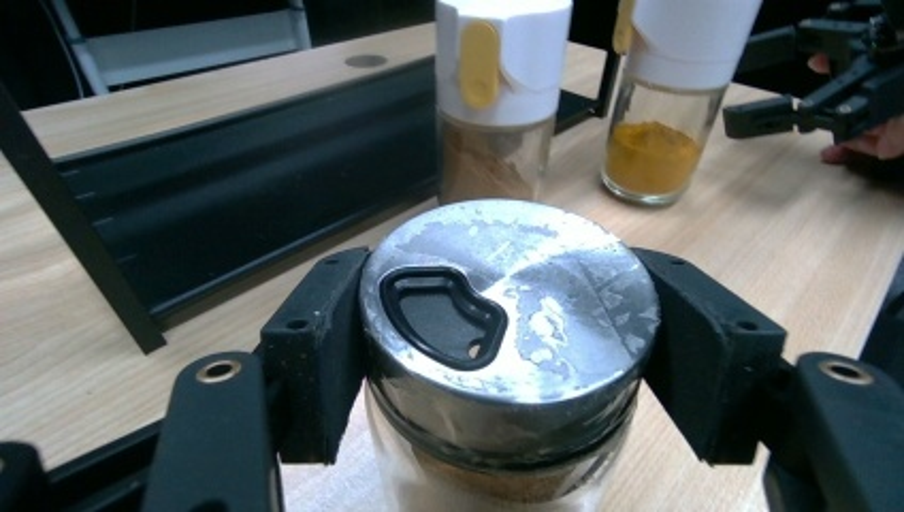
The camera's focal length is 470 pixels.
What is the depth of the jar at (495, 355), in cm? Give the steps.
Real span ≈ 4.6 cm
Edge pixels: (369, 355), (647, 355)
Apparent span = 647 - 369 = 278 px
Distance from the camera = focal length × real span / apparent span = 470 × 4.6 / 278 = 7.8 cm
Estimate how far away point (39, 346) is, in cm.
22.1
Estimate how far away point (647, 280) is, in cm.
8.7
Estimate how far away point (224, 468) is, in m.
0.051
